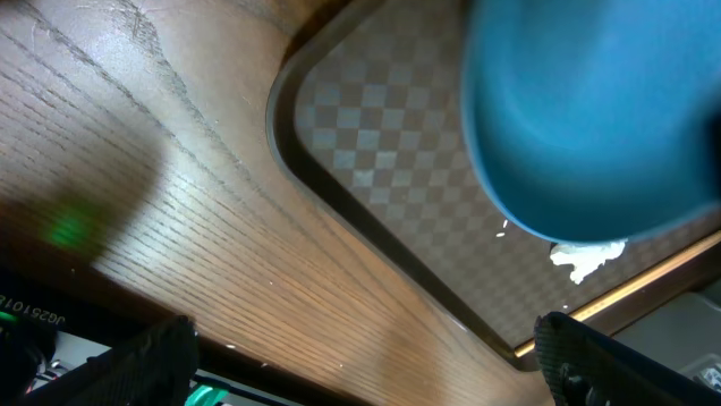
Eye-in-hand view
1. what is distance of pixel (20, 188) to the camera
Approx. 7.2 inches
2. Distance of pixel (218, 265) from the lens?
Approx. 9.3 inches
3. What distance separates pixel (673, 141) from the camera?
Approx. 8.7 inches
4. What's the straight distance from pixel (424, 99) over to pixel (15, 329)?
Approx. 9.8 inches
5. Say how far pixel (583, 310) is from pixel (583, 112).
Approx. 9.5 inches
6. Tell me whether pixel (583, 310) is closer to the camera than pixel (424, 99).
No
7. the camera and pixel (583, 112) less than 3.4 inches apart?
No
